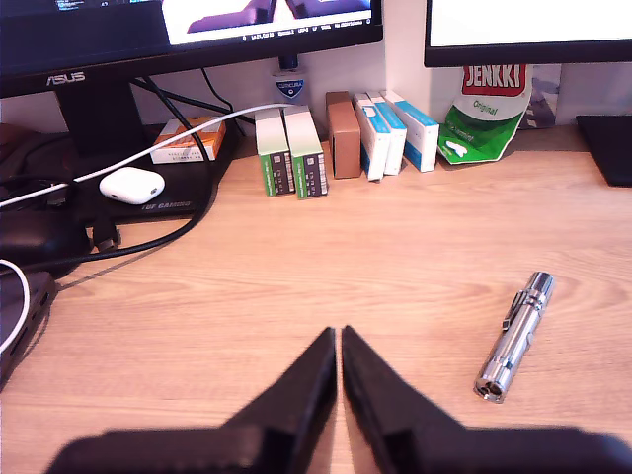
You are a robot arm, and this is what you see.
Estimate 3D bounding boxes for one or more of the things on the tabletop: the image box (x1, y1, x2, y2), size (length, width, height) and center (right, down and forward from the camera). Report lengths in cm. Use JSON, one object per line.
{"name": "silver metal flashlight", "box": [475, 272, 555, 403], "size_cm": [10.4, 1.8, 1.5], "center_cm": [12.7, 6.0, 27.8]}

